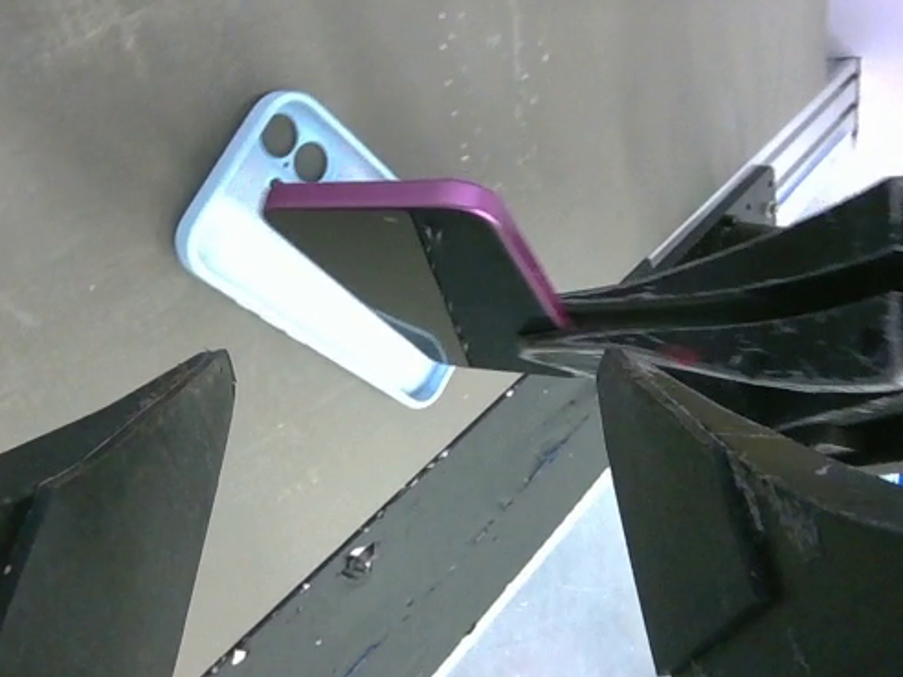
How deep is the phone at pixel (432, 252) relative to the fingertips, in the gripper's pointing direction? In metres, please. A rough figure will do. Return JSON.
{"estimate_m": 0.05}
